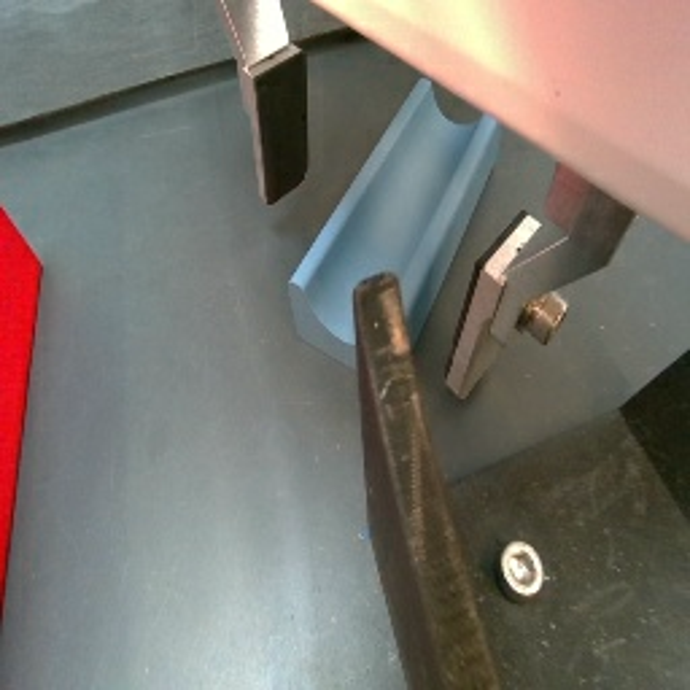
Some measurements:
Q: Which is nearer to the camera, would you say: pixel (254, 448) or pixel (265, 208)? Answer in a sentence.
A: Looking at pixel (254, 448) and pixel (265, 208), what sits nearer the lens is pixel (254, 448).
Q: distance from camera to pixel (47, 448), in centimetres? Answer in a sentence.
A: Looking through the camera, pixel (47, 448) is about 14.0 centimetres away.
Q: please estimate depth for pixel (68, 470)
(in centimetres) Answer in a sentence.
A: From the lens, pixel (68, 470) is about 13.5 centimetres away.
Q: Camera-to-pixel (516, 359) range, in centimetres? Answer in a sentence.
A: In this image, the depth of pixel (516, 359) is roughly 13.9 centimetres.
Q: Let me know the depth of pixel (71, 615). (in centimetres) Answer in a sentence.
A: Pixel (71, 615) sits 11.5 centimetres from the camera.
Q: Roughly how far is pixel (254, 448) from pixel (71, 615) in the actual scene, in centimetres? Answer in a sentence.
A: The 3D distance between pixel (254, 448) and pixel (71, 615) comes to 6.0 centimetres.
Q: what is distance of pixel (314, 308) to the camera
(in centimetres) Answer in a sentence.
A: The scene depth at pixel (314, 308) is 13.7 centimetres.
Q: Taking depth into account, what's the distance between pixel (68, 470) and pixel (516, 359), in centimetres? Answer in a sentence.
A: The distance separating pixel (68, 470) and pixel (516, 359) is roughly 14.9 centimetres.
